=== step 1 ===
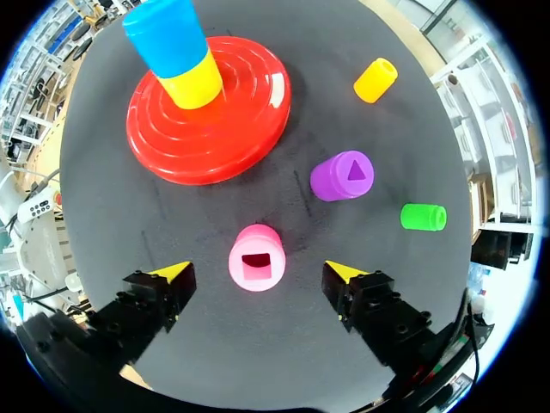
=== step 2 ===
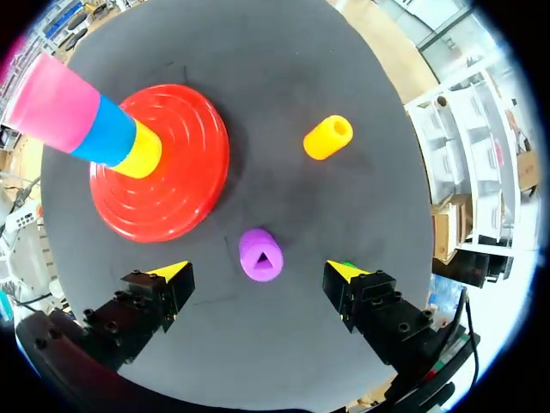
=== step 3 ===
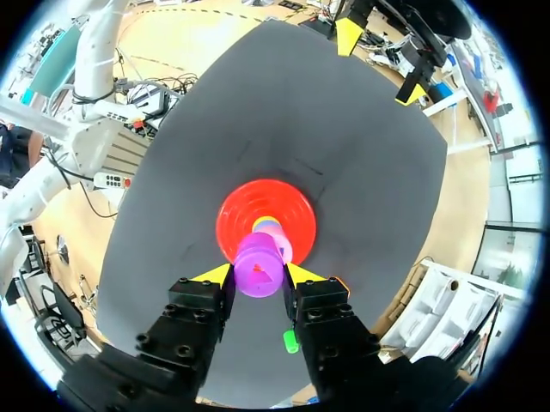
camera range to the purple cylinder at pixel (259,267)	104 mm
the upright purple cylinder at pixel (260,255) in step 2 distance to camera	129 mm
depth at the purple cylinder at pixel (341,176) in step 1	106 mm
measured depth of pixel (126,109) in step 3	306 mm
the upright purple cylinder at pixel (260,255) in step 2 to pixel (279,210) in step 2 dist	63 mm
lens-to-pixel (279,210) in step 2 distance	182 mm
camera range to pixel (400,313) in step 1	45 mm
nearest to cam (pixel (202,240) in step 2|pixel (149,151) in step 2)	pixel (149,151) in step 2
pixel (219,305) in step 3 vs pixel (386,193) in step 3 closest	pixel (219,305) in step 3
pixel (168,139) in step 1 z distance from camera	133 mm
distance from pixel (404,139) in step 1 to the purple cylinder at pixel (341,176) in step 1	139 mm
